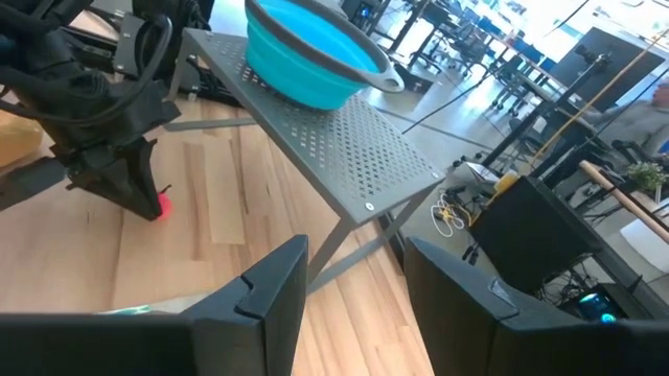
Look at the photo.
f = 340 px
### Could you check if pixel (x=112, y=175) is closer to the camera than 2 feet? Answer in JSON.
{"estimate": true}

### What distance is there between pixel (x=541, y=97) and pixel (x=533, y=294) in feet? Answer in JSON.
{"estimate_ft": 5}

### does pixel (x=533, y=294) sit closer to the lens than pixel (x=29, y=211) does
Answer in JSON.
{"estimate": false}

